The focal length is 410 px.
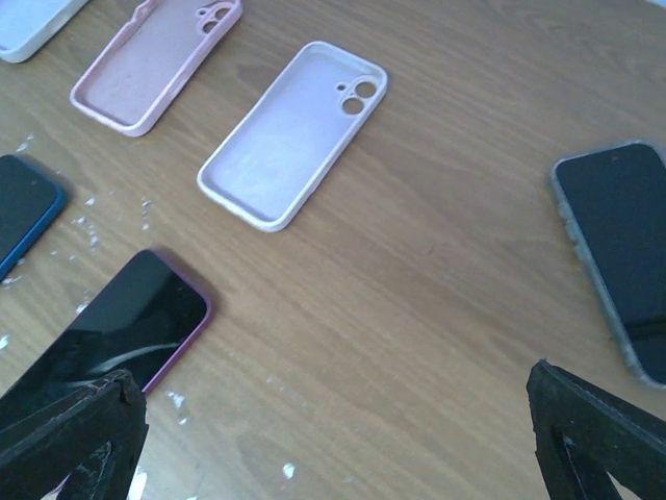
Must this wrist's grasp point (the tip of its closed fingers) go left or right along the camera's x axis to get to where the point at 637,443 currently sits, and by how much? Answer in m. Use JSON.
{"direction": "right", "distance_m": 0.046}

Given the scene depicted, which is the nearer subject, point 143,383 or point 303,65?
point 143,383

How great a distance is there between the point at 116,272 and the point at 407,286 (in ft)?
0.655

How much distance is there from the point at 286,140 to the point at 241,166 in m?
0.038

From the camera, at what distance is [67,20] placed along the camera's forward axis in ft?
1.176

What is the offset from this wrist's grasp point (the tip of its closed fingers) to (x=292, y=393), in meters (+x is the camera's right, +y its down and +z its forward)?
(-0.026, 0.053, 0.152)

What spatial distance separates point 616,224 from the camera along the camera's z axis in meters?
0.252

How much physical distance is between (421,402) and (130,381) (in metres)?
0.189

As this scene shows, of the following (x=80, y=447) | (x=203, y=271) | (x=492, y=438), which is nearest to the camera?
(x=80, y=447)

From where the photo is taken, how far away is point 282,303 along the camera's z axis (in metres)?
0.265

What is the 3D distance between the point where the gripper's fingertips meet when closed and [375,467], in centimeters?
16.4

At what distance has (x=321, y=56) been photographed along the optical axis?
0.322m

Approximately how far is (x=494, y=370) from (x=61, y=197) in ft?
1.047

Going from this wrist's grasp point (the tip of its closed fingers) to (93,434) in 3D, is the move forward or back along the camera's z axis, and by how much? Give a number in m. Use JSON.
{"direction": "back", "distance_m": 0.021}

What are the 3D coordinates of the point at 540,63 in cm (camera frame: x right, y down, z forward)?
(15.6, -14.3, 30.6)

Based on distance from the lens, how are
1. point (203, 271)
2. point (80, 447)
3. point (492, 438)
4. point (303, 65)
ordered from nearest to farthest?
point (80, 447) → point (492, 438) → point (203, 271) → point (303, 65)

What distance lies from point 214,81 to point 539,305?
0.291 meters

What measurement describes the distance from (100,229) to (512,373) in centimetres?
29.4

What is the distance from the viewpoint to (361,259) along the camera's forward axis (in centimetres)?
27.0

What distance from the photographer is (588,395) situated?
0.074 metres

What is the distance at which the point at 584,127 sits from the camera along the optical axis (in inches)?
11.28

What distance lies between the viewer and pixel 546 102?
0.295 metres

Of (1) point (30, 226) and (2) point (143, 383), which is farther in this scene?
(1) point (30, 226)

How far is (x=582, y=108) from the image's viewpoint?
0.291 meters

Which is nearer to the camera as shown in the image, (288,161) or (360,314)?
(360,314)

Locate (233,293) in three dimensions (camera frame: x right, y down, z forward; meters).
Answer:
(-0.067, 0.027, 0.270)

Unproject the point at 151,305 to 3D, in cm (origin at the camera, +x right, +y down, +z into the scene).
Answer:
(-11.9, 3.5, 26.3)
